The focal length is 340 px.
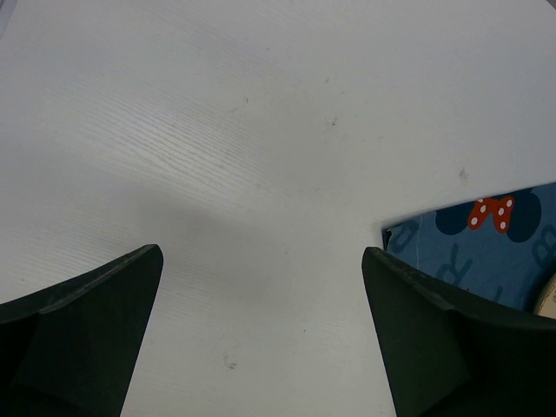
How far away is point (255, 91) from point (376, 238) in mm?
208

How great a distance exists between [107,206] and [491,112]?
45.6cm

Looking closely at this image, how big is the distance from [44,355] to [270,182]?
0.914 feet

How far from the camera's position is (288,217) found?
1.154 feet

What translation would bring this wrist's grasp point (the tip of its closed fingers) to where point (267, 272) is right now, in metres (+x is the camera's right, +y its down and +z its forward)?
(-0.002, 0.043, 0.201)

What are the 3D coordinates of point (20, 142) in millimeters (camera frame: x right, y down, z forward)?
(-205, -58, 271)

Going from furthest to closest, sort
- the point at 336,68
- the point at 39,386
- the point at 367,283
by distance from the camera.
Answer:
the point at 336,68
the point at 367,283
the point at 39,386

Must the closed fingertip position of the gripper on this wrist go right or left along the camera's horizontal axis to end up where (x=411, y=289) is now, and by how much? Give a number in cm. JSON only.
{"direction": "right", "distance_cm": 4.5}

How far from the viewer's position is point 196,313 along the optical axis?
33.2 cm

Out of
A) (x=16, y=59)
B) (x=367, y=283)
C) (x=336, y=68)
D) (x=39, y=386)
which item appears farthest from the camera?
(x=336, y=68)

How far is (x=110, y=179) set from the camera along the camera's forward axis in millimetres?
295

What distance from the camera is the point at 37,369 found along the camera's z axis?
72mm

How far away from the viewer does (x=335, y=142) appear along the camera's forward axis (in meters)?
0.359

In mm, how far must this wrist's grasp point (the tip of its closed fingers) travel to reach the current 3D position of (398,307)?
63

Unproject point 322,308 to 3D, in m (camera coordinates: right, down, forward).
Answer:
(0.054, 0.105, 0.376)

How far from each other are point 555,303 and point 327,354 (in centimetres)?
36.8

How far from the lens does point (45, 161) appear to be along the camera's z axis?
0.911ft

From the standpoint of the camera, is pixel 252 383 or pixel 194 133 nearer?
pixel 194 133

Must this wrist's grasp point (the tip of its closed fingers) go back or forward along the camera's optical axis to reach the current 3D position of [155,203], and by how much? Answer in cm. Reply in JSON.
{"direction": "forward", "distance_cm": 15.9}

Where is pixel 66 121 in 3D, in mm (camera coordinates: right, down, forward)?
(-173, -77, 279)

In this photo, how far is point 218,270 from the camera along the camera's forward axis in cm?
33.4

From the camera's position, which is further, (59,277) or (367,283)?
(59,277)

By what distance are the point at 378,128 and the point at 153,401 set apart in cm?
36.6

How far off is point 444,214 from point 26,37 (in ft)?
1.488

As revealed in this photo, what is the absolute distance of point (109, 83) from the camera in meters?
0.286

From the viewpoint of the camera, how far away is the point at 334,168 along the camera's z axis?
1.188ft

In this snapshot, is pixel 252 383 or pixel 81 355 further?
pixel 252 383
